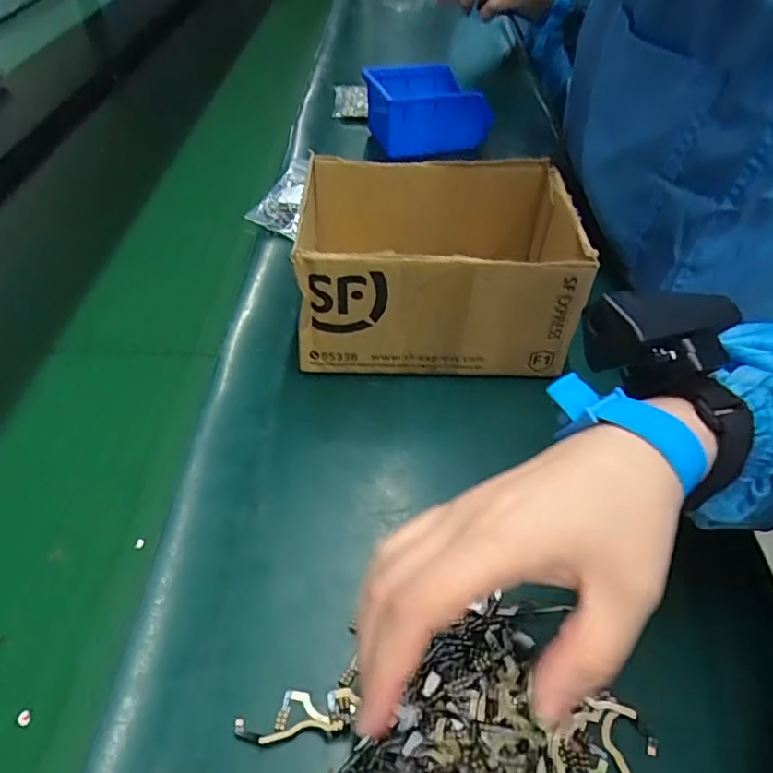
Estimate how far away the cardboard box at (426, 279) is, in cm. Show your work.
Opposite edges: (293, 266), (598, 266)
Real size: about 23.9 cm
Size in the image = 598 - 293 = 305 px
Focal length: about 590 px
Depth = focal length * real size / size in the image = 590 * 23.9 / 305 = 46.2 cm
